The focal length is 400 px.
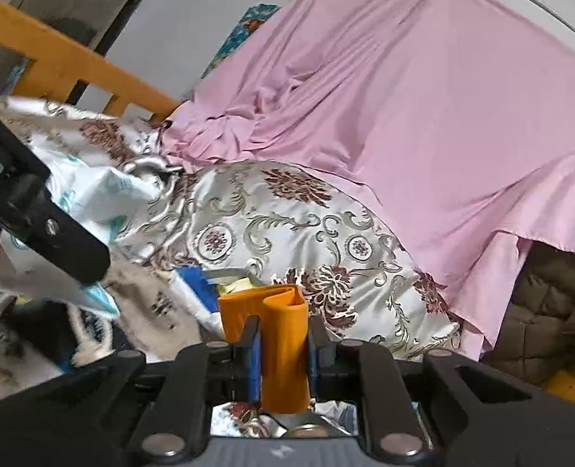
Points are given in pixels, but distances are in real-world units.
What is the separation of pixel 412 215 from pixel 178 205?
2.390ft

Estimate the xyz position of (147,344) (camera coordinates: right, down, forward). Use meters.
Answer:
(-0.103, 0.082, 0.281)

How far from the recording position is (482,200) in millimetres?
1118

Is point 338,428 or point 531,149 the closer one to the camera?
point 338,428

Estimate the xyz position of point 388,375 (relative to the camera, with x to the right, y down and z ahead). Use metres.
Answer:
(0.022, 0.030, 0.081)

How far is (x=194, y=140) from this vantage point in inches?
38.00

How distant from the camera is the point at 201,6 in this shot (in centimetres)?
136.5

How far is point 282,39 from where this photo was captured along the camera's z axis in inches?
48.59

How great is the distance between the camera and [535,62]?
111.7 centimetres

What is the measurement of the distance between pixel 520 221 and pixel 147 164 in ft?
2.67

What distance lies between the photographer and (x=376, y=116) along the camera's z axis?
46.18 inches

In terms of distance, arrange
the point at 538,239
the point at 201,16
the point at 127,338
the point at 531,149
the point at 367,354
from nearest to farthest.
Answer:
the point at 367,354 < the point at 127,338 < the point at 538,239 < the point at 531,149 < the point at 201,16

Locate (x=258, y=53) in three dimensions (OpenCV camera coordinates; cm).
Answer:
(-9.3, -59.2, 124.2)

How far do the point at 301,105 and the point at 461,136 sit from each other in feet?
1.66

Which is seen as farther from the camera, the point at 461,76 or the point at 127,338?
the point at 461,76

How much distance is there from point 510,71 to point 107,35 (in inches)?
60.99

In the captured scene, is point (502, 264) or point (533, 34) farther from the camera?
point (533, 34)

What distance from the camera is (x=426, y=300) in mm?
771

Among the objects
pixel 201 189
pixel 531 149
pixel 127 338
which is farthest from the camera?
pixel 531 149

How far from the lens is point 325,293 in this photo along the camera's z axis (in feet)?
2.33

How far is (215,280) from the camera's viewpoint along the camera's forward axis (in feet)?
1.86

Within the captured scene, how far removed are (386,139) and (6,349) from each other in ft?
3.69

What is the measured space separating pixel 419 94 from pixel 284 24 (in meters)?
0.50
